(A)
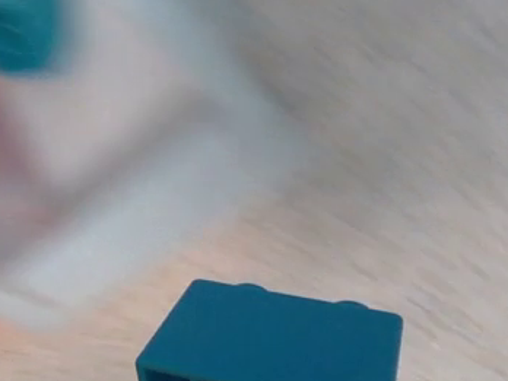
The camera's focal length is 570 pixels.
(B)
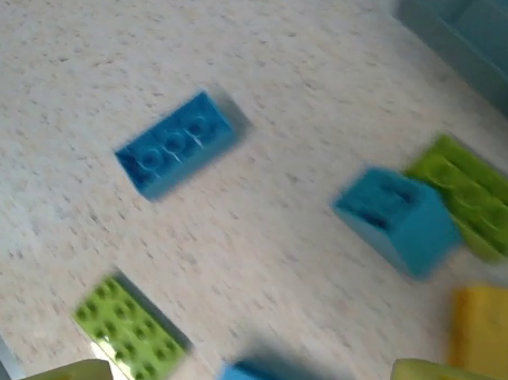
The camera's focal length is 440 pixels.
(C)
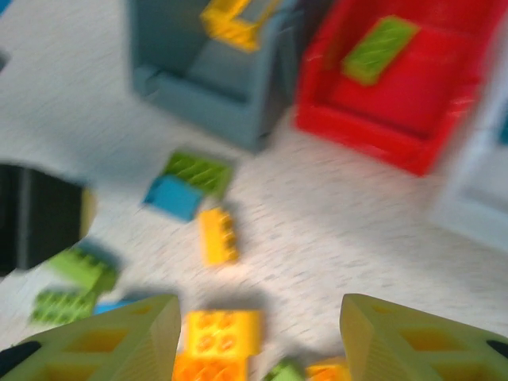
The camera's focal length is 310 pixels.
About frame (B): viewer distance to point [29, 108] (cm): 29.6
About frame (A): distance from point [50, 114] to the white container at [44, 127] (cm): 0.6
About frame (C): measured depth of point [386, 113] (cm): 29.5
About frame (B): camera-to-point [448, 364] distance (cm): 21.0
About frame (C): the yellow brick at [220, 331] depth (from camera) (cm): 23.2
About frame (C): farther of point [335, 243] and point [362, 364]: point [335, 243]
